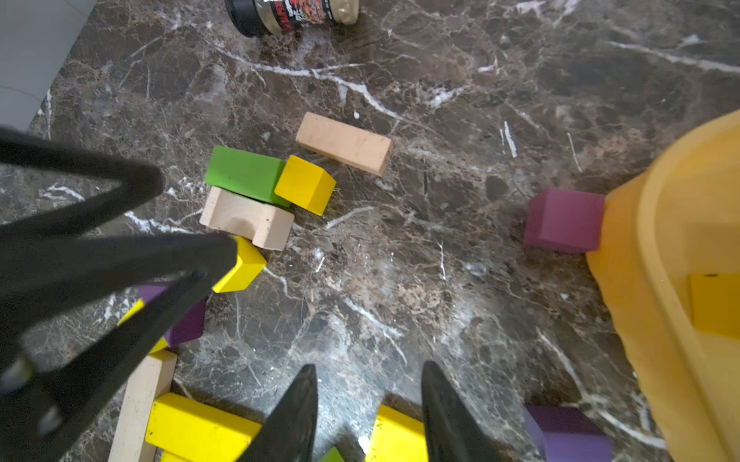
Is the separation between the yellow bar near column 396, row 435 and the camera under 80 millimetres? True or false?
false
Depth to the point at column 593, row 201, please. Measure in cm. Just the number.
14.6
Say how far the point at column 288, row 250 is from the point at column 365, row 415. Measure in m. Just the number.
0.129
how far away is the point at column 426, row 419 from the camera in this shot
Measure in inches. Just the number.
3.5
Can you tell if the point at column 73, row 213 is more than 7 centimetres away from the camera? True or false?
true
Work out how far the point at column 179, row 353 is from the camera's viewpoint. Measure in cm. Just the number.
22.1
